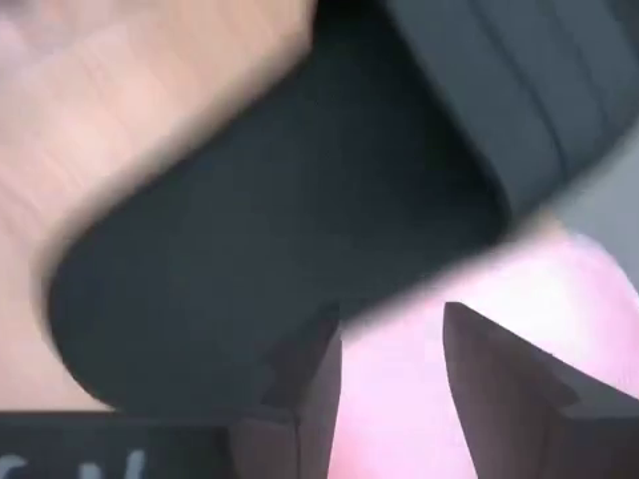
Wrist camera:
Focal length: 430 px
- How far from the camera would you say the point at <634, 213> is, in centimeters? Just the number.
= 120.1
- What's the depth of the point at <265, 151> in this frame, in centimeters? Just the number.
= 17.6
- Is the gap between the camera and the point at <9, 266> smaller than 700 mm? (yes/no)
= yes
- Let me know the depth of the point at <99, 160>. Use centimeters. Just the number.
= 17.9
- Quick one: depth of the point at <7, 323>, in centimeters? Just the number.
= 31.9
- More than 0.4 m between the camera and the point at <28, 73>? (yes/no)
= no
